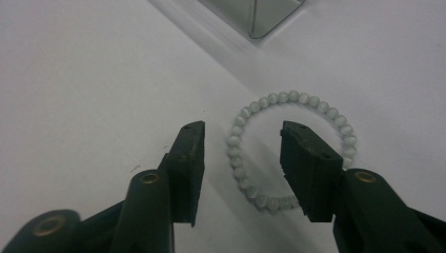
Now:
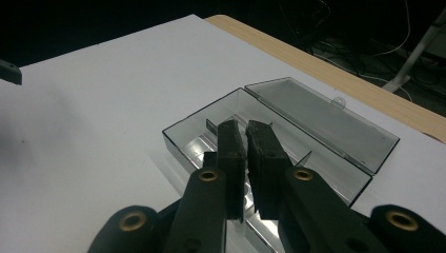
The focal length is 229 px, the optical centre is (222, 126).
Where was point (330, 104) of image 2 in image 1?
out of view
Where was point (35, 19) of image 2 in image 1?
out of view
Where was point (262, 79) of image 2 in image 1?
out of view
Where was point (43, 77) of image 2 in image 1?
out of view
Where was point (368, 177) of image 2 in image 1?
out of view
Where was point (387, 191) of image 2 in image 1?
out of view
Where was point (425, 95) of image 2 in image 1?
out of view
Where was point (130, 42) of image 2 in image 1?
out of view
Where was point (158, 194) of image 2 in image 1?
out of view
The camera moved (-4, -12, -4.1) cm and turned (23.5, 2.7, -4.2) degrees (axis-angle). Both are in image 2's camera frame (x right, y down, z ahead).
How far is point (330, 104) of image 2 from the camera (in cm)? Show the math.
Same point in image 1: out of view, so can't triangulate
Depth by eye ~ 35.0 cm
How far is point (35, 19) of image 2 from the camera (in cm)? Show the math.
Same point in image 1: out of view, so can't triangulate
Depth by eye ~ 55.7 cm
